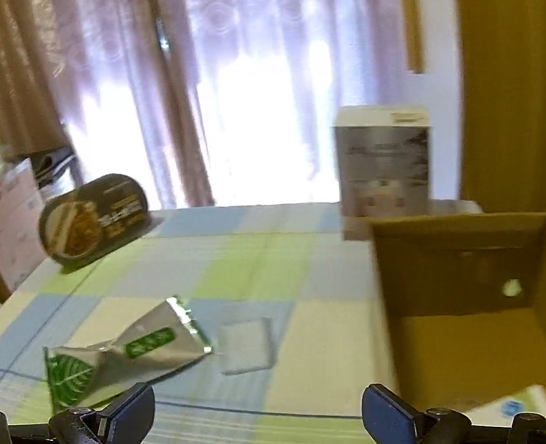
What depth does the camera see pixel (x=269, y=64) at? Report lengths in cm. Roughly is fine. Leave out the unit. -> 140
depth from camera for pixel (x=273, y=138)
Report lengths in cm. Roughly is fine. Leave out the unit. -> 151
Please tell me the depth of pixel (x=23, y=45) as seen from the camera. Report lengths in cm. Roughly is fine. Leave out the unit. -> 146
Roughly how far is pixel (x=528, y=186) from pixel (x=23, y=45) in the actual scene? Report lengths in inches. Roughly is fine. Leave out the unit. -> 74
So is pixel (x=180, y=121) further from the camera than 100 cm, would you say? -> yep
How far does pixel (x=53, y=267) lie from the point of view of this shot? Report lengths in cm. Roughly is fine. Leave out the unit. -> 67
